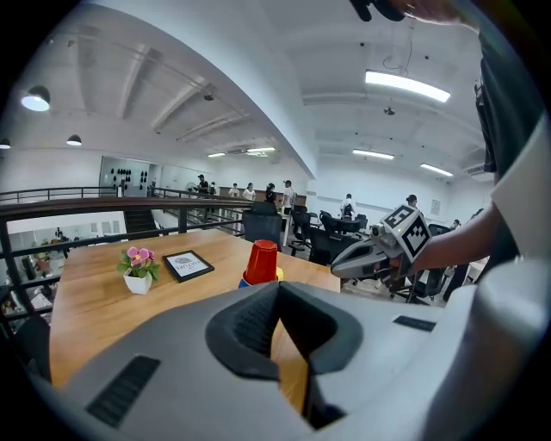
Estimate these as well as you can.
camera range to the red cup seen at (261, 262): 0.22 metres
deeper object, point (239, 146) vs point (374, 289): point (239, 146)
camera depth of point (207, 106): 2.63 metres
